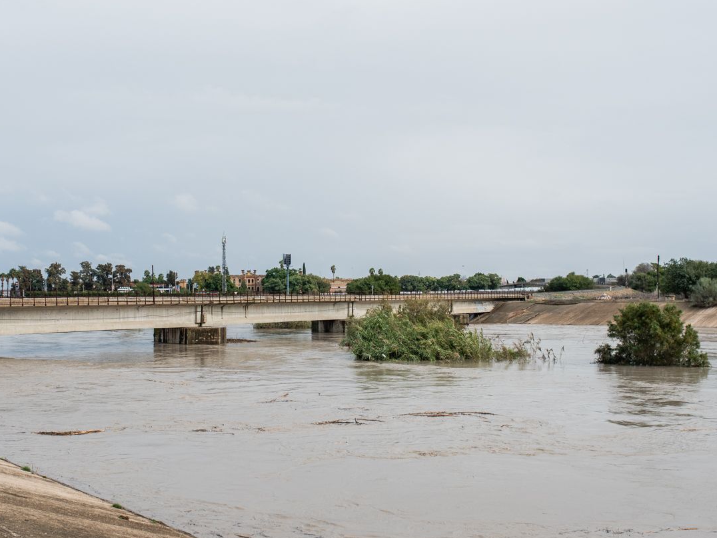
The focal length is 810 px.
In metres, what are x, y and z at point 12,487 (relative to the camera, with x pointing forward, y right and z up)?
(15.03, -6.52, -4.12)

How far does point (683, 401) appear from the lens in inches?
1425

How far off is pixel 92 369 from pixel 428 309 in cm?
2830

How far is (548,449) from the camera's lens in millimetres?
24825

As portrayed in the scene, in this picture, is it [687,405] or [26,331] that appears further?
[26,331]

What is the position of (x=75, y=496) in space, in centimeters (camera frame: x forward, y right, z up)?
(1620, -572, -459)

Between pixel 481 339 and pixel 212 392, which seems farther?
pixel 481 339

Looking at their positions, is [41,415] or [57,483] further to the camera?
[41,415]

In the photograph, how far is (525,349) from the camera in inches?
2679

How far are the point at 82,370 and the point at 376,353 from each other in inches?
841

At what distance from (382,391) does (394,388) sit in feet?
5.49

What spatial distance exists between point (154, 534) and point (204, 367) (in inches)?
1705

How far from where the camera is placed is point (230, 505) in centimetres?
1785

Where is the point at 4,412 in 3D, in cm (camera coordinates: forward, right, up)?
(3281, -1460, -591)

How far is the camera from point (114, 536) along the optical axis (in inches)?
483

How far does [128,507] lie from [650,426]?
1951cm

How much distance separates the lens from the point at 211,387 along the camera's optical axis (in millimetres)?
43327

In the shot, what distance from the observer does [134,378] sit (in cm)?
4822

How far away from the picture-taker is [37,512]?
42.2 feet

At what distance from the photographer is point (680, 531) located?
16.2 metres

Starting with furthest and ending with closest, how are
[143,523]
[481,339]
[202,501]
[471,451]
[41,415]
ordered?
[481,339] > [41,415] > [471,451] > [202,501] > [143,523]

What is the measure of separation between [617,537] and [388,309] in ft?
175

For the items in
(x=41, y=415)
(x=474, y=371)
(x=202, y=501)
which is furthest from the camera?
(x=474, y=371)
